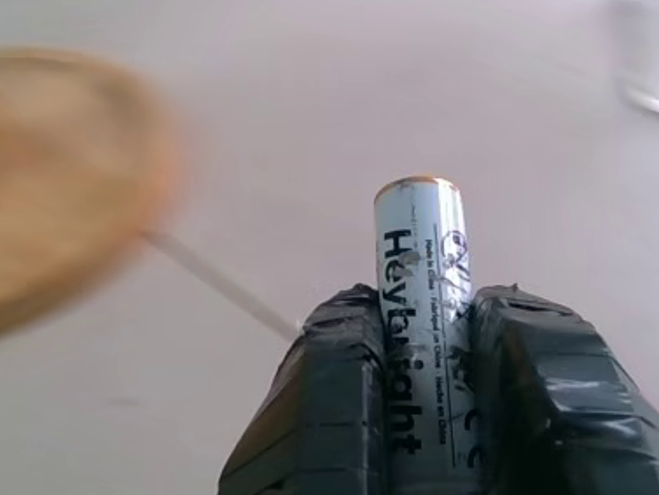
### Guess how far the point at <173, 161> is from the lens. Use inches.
9.6 inches, roughly.

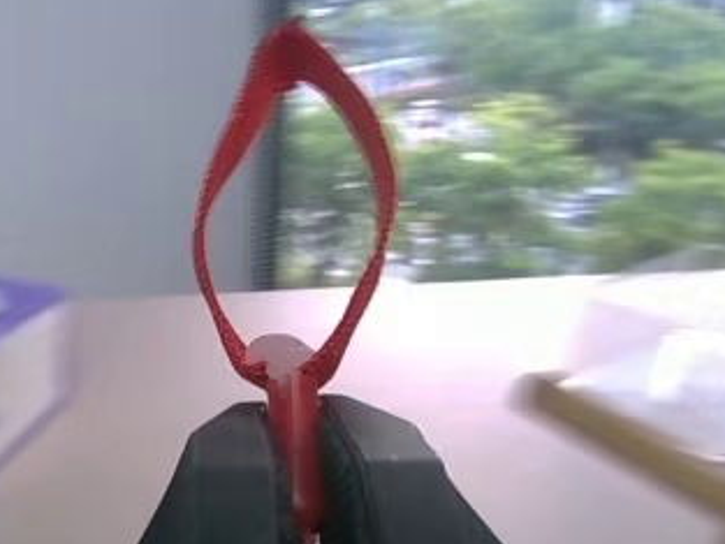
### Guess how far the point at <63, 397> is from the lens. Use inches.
19.4 inches, roughly.

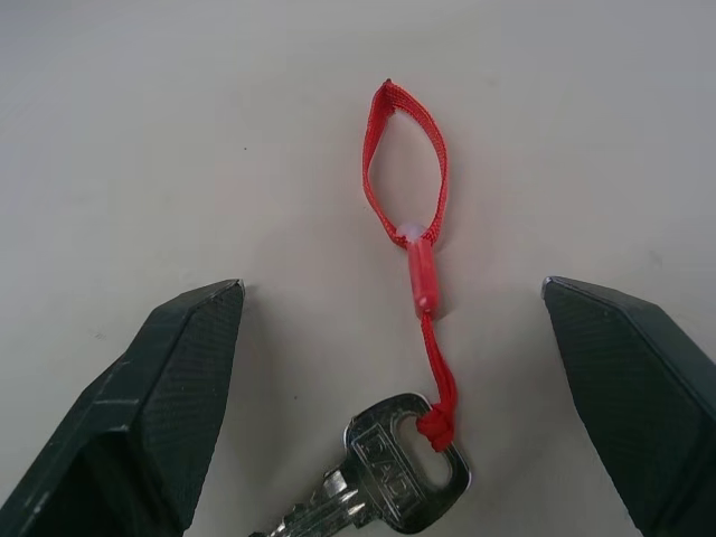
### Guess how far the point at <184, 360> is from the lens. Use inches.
2.7 inches, roughly.

